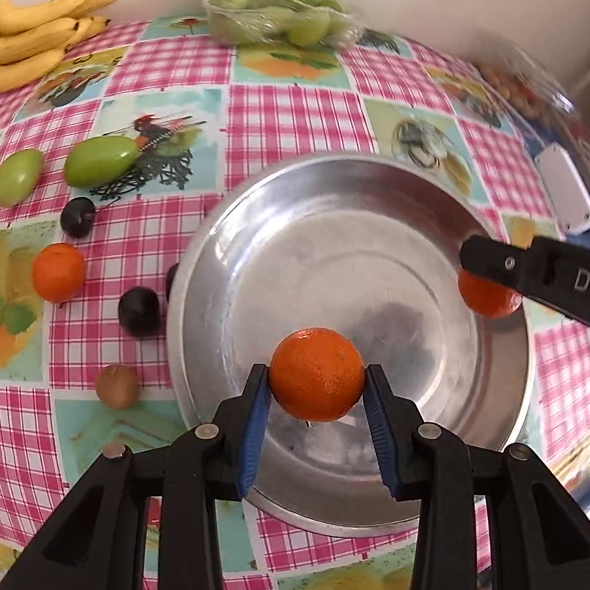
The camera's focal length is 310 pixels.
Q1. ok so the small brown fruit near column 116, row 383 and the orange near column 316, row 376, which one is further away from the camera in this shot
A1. The small brown fruit is further.

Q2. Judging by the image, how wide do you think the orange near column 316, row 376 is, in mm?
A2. Approximately 35 mm.

